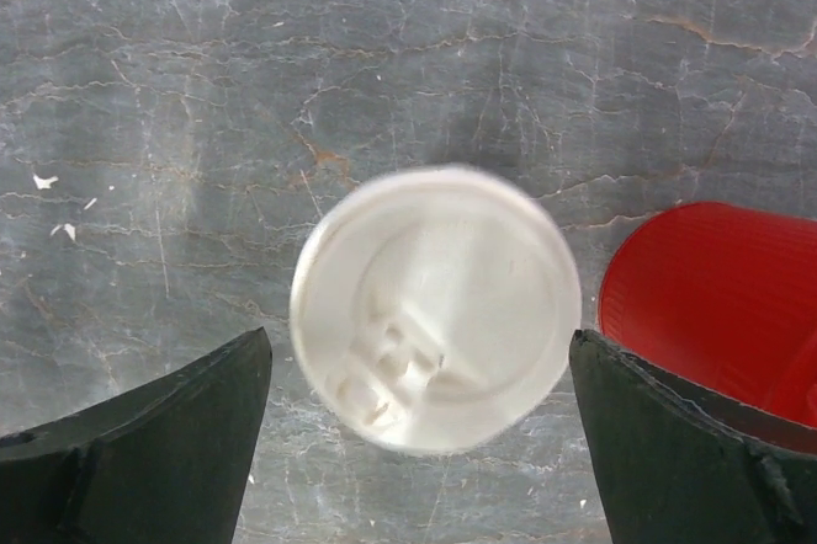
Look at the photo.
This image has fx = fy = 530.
The smooth white plastic lid at (459, 356) sits 35 mm from the gripper's fingertips.
